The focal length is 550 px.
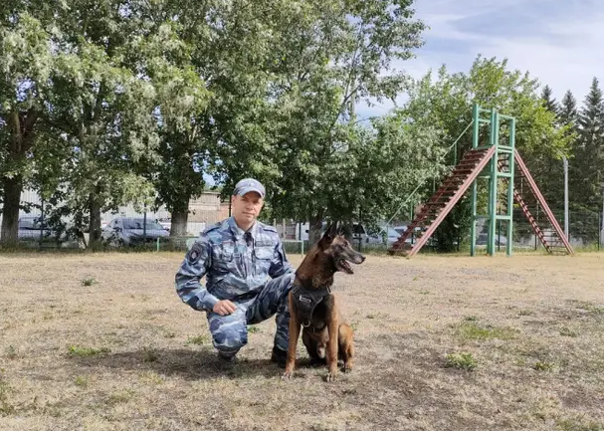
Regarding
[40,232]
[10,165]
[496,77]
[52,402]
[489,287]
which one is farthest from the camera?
[496,77]

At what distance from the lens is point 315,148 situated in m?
22.6

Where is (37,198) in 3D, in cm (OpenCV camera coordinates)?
(-1040, -66, 2230)

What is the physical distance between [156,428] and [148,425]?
0.24 ft

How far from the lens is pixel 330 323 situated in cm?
420

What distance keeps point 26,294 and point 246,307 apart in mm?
6238

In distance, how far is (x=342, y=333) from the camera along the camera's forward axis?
4.47 meters

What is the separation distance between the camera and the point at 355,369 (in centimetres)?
464

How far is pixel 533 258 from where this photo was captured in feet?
72.4

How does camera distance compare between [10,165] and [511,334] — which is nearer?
[511,334]

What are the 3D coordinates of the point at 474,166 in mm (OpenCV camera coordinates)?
(6902, -1954, 21913)

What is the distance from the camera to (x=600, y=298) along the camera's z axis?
9.56 metres

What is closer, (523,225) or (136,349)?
(136,349)

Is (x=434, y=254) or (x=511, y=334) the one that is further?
(x=434, y=254)

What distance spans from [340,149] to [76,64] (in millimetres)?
10829

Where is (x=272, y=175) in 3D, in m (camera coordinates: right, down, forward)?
(-1.14, -1.53, 21.42)

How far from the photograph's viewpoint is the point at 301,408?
365cm

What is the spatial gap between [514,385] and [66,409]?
3246mm

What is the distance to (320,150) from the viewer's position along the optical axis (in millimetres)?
22928

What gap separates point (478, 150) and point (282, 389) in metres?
20.4

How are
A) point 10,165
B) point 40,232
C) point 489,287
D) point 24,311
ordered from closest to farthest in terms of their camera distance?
1. point 24,311
2. point 489,287
3. point 10,165
4. point 40,232

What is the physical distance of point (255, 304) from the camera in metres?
4.69

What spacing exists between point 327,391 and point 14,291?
7622 mm
